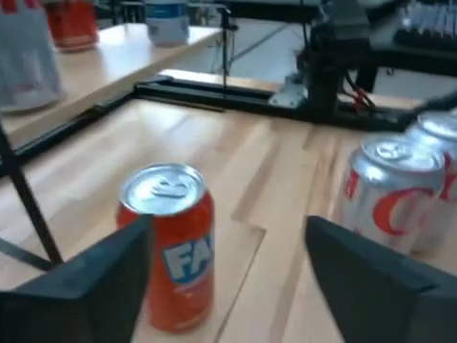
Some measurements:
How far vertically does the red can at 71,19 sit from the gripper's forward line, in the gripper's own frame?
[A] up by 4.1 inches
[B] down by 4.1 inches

[A]

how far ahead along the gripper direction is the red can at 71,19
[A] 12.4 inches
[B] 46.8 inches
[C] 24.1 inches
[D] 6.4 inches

[A]

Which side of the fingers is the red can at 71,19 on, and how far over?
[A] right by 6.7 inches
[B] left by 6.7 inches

[B]

